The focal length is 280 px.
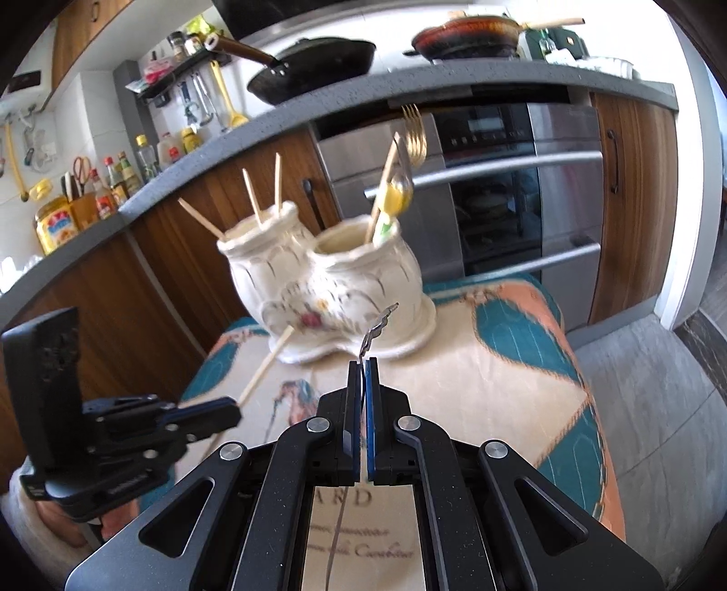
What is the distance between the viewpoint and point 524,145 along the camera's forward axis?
0.397 m

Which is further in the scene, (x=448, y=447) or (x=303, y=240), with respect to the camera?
(x=303, y=240)

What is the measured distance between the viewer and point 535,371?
194 millimetres

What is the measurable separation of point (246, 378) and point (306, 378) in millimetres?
84

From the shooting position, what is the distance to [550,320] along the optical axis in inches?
9.28

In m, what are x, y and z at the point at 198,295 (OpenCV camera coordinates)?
(-0.379, -0.012, 0.563)

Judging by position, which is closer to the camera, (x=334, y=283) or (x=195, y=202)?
(x=334, y=283)

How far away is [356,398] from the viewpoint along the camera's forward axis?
9.4 centimetres

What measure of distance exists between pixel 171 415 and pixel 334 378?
159 millimetres

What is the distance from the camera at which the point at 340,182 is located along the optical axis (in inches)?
17.56

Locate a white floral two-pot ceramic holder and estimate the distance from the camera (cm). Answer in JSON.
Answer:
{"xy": [336, 290], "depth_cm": 21.5}

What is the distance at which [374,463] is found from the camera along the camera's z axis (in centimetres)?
6.8

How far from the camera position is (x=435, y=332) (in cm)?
27.1

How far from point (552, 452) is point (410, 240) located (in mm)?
431

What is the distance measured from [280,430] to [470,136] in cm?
50.7

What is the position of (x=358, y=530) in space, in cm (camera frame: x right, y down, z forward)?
(-0.4, 15.1, 13.8)

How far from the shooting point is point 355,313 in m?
0.219

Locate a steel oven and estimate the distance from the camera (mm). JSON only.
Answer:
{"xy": [522, 191], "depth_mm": 446}

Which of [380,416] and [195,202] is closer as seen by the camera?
[380,416]

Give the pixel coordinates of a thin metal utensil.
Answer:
(375, 329)
